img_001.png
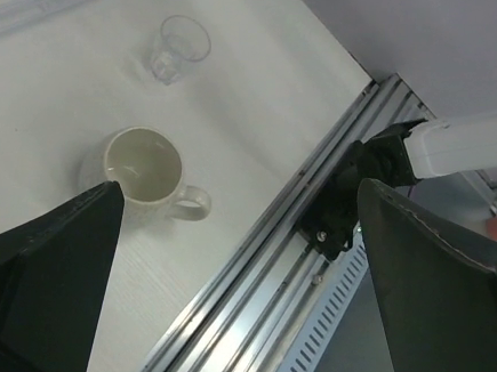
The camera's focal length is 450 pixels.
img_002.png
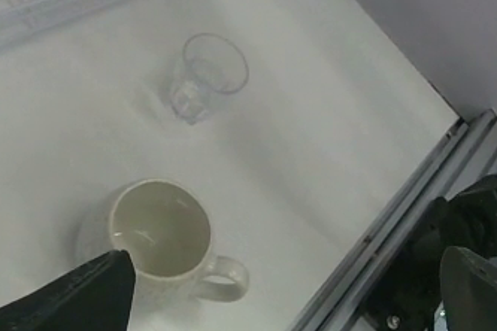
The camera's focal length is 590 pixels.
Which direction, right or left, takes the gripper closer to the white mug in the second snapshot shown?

Left.

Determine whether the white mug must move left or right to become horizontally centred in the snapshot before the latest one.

Right.

